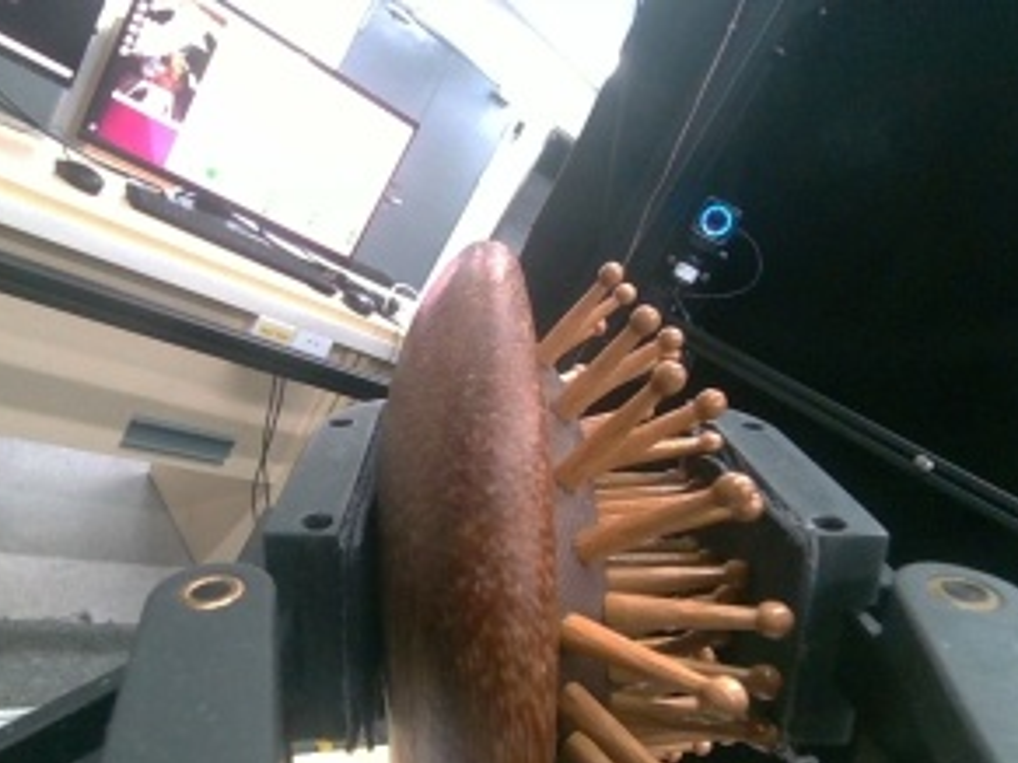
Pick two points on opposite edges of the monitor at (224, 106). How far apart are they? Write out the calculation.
Actual size: about 59.6 cm
Opposite edges: (114, 54), (386, 184)
Size in pixels = sqrt((386 - 114)^2 + (184 - 54)^2) = 301 px
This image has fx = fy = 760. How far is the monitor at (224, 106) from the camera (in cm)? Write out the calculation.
Distance from the camera = focal length * actual size / size in pixels = 760 * 59.6 / 301 = 150.5 cm
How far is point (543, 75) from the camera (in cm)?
482.8
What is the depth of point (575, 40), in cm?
484.2
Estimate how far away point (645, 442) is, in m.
0.10
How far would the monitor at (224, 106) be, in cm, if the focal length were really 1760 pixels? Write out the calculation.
Distance from the camera = focal length * actual size / size in pixels = 1760 * 59.6 / 301 = 348.5 cm
